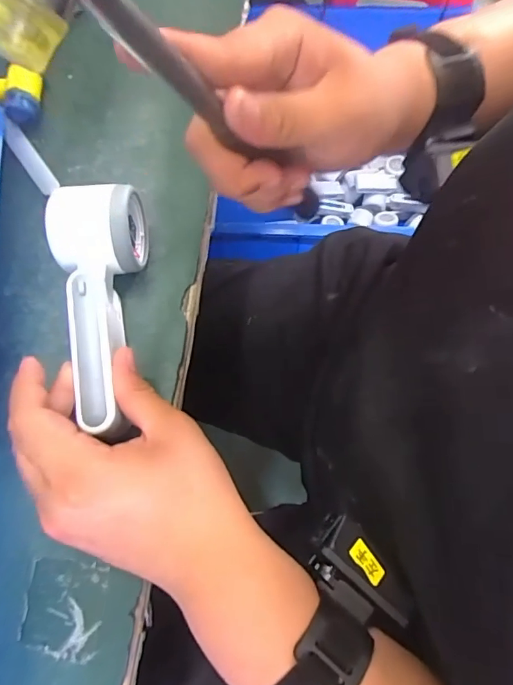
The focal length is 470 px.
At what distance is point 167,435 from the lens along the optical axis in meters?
0.255

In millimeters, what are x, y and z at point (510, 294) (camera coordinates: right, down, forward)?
(118, -22, 216)

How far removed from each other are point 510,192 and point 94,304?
0.237 metres

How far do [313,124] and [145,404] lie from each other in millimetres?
173

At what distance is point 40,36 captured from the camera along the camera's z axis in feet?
0.431

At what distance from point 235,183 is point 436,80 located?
139mm

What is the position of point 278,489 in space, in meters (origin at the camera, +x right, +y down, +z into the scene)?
(0.052, 0.345, 1.094)

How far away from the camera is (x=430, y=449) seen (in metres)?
0.243

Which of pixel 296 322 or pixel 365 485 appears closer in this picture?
pixel 365 485

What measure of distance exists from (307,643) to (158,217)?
0.306m

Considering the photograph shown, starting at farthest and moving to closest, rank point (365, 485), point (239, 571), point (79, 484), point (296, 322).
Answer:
point (296, 322), point (365, 485), point (239, 571), point (79, 484)

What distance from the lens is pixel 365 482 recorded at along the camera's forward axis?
314 millimetres

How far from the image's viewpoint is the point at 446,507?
21.8 cm

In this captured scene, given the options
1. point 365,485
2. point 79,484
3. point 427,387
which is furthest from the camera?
point 365,485

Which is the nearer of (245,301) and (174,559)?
(174,559)

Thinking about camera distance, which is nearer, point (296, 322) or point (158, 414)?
point (158, 414)

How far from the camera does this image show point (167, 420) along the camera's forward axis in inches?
10.42

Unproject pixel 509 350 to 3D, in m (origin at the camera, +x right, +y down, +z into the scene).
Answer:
(0.116, 0.004, 0.214)

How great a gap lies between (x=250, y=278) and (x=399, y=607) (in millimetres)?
322

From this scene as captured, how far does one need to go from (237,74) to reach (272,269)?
11.58 inches

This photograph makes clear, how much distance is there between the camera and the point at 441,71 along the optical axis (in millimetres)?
272

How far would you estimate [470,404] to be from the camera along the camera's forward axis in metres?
0.225

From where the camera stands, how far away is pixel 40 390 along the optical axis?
246 millimetres
